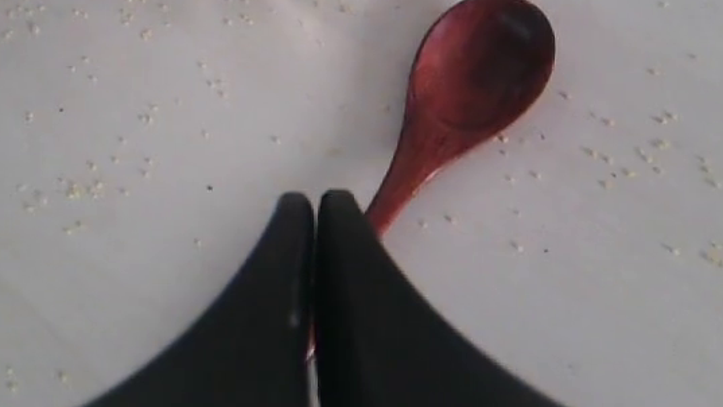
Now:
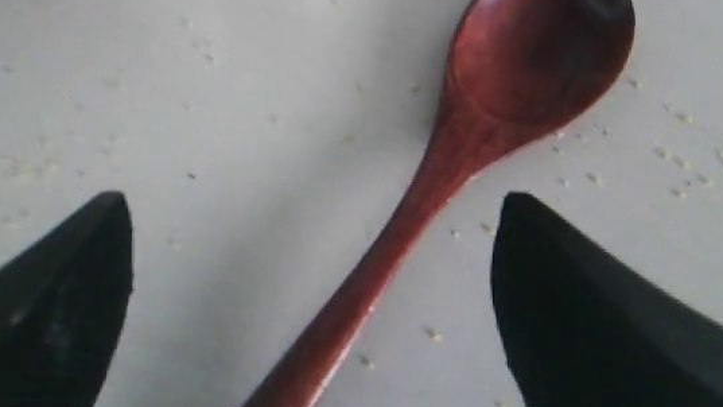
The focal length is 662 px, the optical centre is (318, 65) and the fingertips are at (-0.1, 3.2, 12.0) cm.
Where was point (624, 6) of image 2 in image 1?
[545, 32]
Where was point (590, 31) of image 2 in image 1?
[519, 54]
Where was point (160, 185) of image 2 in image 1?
[186, 196]
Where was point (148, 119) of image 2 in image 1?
[174, 144]
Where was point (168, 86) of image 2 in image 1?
[189, 117]
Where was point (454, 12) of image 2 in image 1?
[413, 45]
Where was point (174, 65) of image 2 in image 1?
[192, 99]
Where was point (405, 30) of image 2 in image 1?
[375, 61]
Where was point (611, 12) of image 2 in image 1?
[535, 38]
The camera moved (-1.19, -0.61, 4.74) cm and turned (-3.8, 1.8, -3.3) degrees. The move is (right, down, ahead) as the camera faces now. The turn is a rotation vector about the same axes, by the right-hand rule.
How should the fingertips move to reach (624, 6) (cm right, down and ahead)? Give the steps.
Same point in image 1: (545, 32)
Lens distortion: small
Corrected for the turn = (545, 32) rotated by (3.8, -1.8, 3.3) degrees = (526, 1)
Shift in x = 526 - 624 = -98 px
Pixels from centre = 526 - 318 = 208 px
Depth = (focal length × move right - pixels from centre × move ahead) / shift = (662 × (-1.19) - 208 × 4.74) / (-98) = (-787.78 - 985.92) / (-98) = -1773.7 / (-98) = 18.1 cm
Right of the camera = (x - centre x) × depth / focal length = (624 - 318) × 18.1 / 662 = 8.4 cm
Down from the camera = (y - centre y) × depth / focal length = (6 - 65) × 18.1 / 662 = -1.6 cm
From the fingertips = (right, down, depth) - fingertips = (8.4, -1.6, 18.1) - (-0.1, 3.2, 12.0) = (8.5, -4.8, 6.1) cm
Would closing now pinch that exact spot? no
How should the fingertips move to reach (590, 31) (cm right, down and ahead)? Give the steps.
Same point in image 1: (519, 54)
Lens distortion: small
Corrected for the turn = (519, 54) rotated by (3.8, -1.8, 3.3) degrees = (499, 21)
Shift in x = 499 - 590 = -91 px
Pixels from centre = 499 - 318 = 181 px
Depth = (focal length × move right - pixels from centre × move ahead) / shift = (662 × (-1.19) - 181 × 4.74) / (-91) = (-787.78 - 857.94) / (-91) = -1645.72 / (-91) = 18.1 cm
Right of the camera = (x - centre x) × depth / focal length = (590 - 318) × 18.1 / 662 = 7.4 cm
Down from the camera = (y - centre y) × depth / focal length = (31 - 65) × 18.1 / 662 = -0.9 cm
From the fingertips = (right, down, depth) - fingertips = (7.4, -0.9, 18.1) - (-0.1, 3.2, 12.0) = (7.5, -4.1, 6.1) cm
Would closing now pinch that exact spot? no
